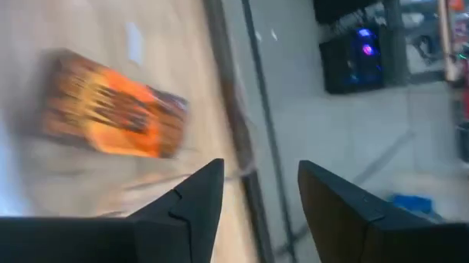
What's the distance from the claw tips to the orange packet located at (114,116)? 0.167 meters
